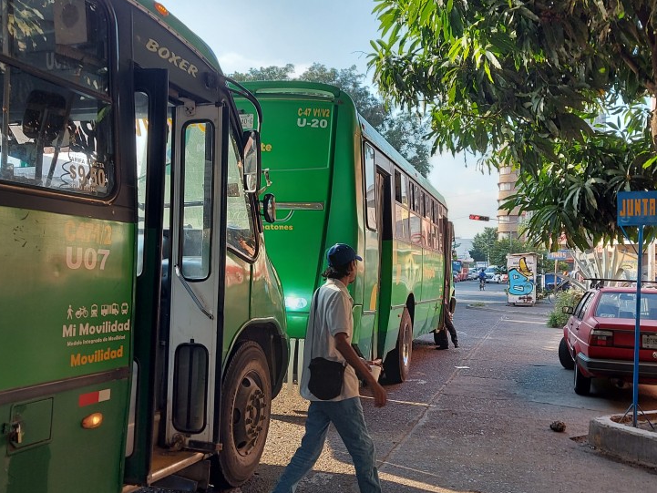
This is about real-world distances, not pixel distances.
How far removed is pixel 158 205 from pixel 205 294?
2.49 feet

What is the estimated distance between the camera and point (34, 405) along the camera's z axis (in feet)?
9.39

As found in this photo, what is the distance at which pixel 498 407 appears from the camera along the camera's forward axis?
332 inches

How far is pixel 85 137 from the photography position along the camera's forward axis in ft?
10.7

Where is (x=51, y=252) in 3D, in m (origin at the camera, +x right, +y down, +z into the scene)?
(-1.24, 0.03, 2.97)

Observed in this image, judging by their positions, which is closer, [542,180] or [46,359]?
[46,359]

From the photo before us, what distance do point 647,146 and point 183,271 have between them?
16.8 ft

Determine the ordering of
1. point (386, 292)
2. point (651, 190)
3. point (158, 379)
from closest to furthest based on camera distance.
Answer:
point (158, 379) < point (651, 190) < point (386, 292)

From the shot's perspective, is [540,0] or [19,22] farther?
[540,0]

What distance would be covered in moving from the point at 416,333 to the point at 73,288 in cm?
897

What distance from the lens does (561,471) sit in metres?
5.77

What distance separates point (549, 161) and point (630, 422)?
286 centimetres

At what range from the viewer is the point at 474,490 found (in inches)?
203

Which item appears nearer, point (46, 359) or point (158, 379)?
point (46, 359)

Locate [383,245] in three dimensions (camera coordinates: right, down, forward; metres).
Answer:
(0.74, -0.01, 9.07)

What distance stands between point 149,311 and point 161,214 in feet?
1.78

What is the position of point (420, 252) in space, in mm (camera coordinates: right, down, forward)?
(1596, 110, 11583)

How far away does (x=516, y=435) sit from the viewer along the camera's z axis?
7.03 m

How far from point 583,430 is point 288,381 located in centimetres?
332

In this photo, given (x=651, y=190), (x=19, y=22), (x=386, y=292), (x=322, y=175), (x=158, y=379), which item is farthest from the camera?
(x=386, y=292)

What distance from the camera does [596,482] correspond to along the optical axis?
5.48m

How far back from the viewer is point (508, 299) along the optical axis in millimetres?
33328

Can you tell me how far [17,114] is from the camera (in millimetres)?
2906
